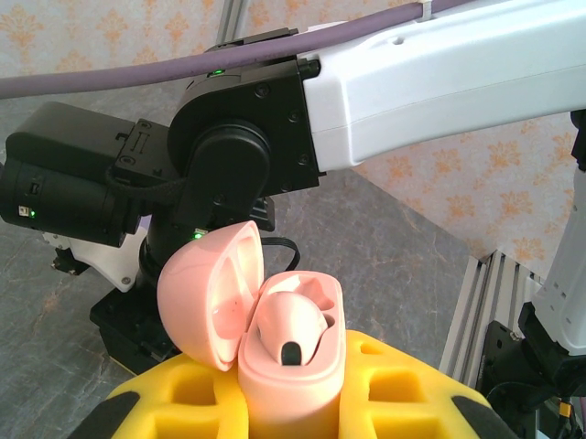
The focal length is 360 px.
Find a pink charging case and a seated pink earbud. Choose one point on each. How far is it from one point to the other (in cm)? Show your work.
Pink charging case: at (211, 292), depth: about 6.1 cm
Seated pink earbud: at (291, 322), depth: about 6.4 cm
Difference across the image: about 1.5 cm
Depth difference = 6.4 - 6.1 = 0.3 cm
Straight-line distance = sqrt(difference across the image^2 + depth difference^2) = sqrt(1.5^2 + 0.3^2) = 1.5 cm
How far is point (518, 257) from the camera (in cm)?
68.6
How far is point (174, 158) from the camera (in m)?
0.16
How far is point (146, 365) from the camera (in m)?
0.27
